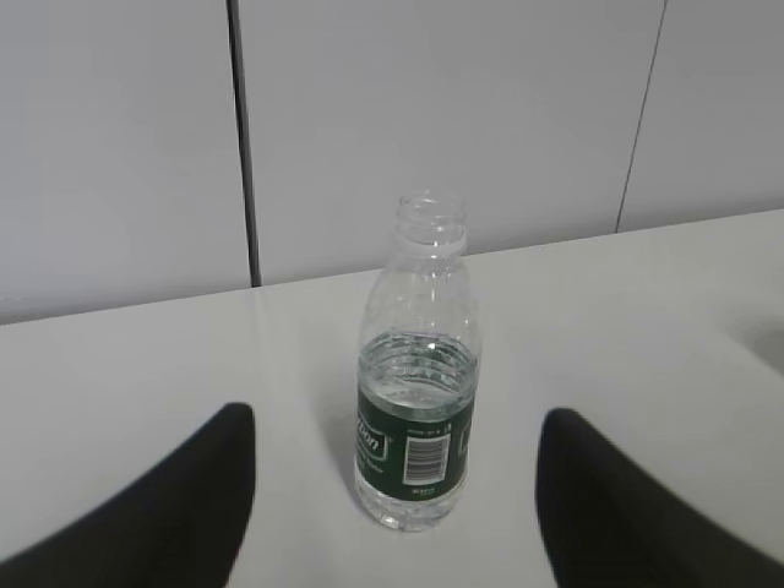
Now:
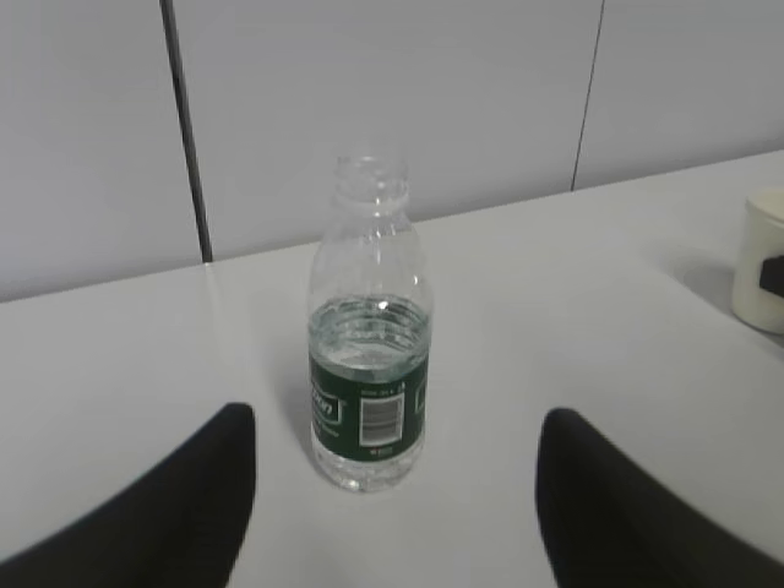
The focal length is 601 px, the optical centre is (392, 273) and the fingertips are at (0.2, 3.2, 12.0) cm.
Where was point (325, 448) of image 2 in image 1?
[367, 483]
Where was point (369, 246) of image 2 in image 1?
[424, 286]
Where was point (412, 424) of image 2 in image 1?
[454, 466]
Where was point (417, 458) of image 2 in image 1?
[456, 502]
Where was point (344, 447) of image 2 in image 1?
[387, 484]
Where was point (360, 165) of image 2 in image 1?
[420, 208]
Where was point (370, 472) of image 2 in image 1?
[409, 511]
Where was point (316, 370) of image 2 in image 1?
[364, 404]
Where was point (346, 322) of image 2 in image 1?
[393, 358]
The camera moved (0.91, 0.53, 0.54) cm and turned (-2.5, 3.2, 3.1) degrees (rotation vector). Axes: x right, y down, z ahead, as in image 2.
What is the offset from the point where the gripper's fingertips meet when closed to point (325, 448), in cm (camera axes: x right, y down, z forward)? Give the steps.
Same point in image 1: (367, 483)
Lens distortion: small
Without the rotation = (367, 483) rotated by (2.5, -3.2, -3.1) degrees = (344, 457)
Parallax in x = 344 - 325 = 19 px
Pixels from centre = 344 - 392 = -48 px
Depth = (focal length × move right - pixels from centre × move ahead) / parallax = (601 × 0.91 - (-48) × 0.54) / 19 = (546.91 - (-25.92)) / 19 = 572.83 / 19 = 30.1 cm
Right of the camera = (x - centre x) × depth / focal length = (325 - 392) × 30.1 / 601 = -3.4 cm
Down from the camera = (y - centre y) × depth / focal length = (448 - 273) × 30.1 / 601 = 8.8 cm
Offset = (right, down, depth) - fingertips = (-3.4, 8.8, 30.1) - (0.2, 3.2, 12.0) = (-3.6, 5.6, 18.1) cm
Between the fingers? no
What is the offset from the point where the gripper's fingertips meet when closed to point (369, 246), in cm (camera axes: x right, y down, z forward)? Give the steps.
Same point in image 1: (424, 286)
Lens distortion: small
Without the rotation = (424, 286) rotated by (2.5, -3.2, -3.1) degrees = (390, 259)
Parallax in x = 390 - 369 = 21 px
Pixels from centre = 390 - 392 = -2 px
Depth = (focal length × move right - pixels from centre × move ahead) / parallax = (601 × 0.91 - (-2) × 0.54) / 21 = (546.91 - (-1.08)) / 21 = 547.99 / 21 = 26.1 cm
Right of the camera = (x - centre x) × depth / focal length = (369 - 392) × 26.1 / 601 = -1.0 cm
Down from the camera = (y - centre y) × depth / focal length = (246 - 273) × 26.1 / 601 = -1.2 cm
Offset = (right, down, depth) - fingertips = (-1.0, -1.2, 26.1) - (0.2, 3.2, 12.0) = (-1.2, -4.4, 14.1) cm
Between the fingers? no
